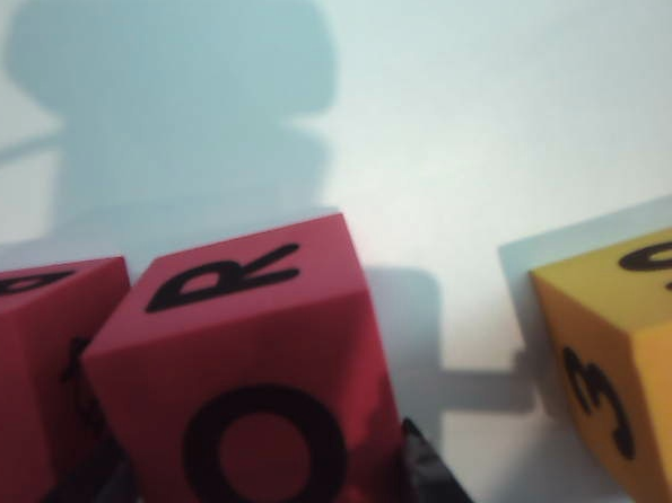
Quick one: lateral offset from the jaws to the yellow block at pixel column 605, row 299?

Something like 6.8 cm to the right.

Which vertical way does the arm shift, in its camera's picture, to aim straight at the yellow block at pixel column 605, row 299?

I'd say up.

The yellow block at pixel column 605, row 299 — how far ahead of the fingertips along the approach axis?

2.3 cm from the fingertips.

